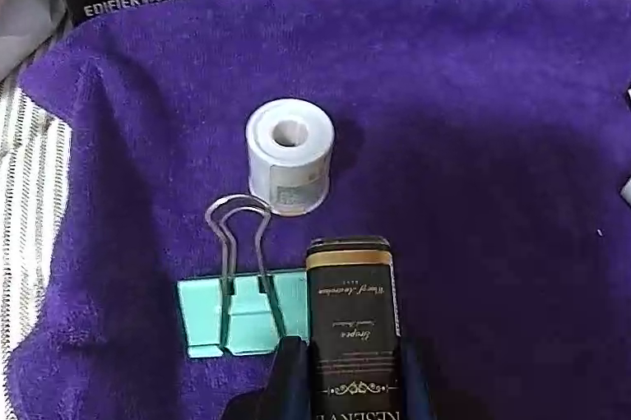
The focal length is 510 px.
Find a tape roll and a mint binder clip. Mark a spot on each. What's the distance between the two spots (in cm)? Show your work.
Tape roll: at (291, 133), depth: about 16.9 cm
Mint binder clip: at (232, 311), depth: about 14.8 cm
Gap in the image plane: about 5.9 cm
Depth gap = 16.9 - 14.8 = 2.1 cm
Total distance = sqrt(gap in the image plane^2 + depth gap^2) = sqrt(5.9^2 + 2.1^2) = 6.3 cm
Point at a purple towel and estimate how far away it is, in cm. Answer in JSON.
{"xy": [488, 130], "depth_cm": 21.4}
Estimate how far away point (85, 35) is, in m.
0.170
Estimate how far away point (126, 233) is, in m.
0.153
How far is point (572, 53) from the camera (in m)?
0.240
